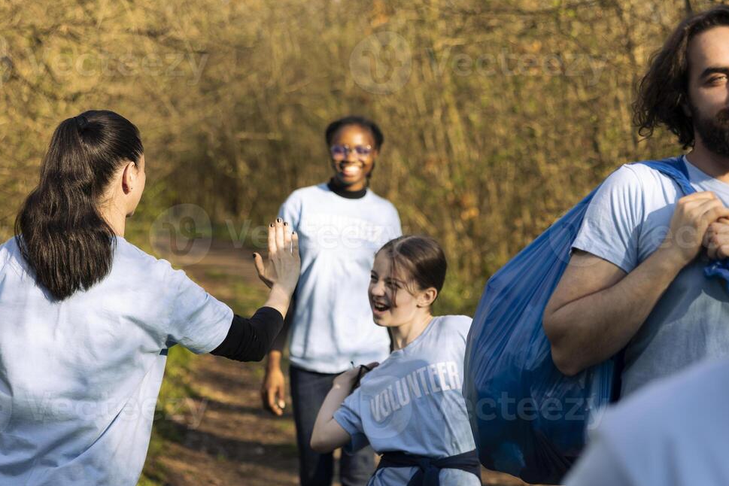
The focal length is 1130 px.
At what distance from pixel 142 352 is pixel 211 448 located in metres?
5.87

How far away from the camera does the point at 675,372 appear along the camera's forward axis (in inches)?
96.5

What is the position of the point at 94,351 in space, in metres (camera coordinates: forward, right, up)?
(2.95, -0.69, -0.28)

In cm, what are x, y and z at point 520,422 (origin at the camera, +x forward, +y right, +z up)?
(272, 38, -44)

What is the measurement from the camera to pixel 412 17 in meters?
12.4

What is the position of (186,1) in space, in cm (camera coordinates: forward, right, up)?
(907, -140, 191)

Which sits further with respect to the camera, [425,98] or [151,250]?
[151,250]

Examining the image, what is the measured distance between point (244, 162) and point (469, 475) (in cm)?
1850

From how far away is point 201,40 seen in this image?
419 inches

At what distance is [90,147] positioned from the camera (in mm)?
3008

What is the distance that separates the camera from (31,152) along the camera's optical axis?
9.12 m

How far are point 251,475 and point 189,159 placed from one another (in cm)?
1605

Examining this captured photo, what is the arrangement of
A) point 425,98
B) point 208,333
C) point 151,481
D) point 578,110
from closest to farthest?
point 208,333 → point 151,481 → point 578,110 → point 425,98

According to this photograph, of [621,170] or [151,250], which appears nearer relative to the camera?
[621,170]

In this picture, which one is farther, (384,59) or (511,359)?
(384,59)

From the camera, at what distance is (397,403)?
383cm

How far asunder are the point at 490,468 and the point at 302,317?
286 centimetres

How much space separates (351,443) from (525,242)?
25.4ft

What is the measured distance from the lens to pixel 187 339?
3.06m

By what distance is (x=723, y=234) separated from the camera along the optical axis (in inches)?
93.0

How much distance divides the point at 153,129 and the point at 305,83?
11.0 ft

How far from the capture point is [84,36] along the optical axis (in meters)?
7.74

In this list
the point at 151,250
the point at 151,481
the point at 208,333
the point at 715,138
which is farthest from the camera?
the point at 151,250
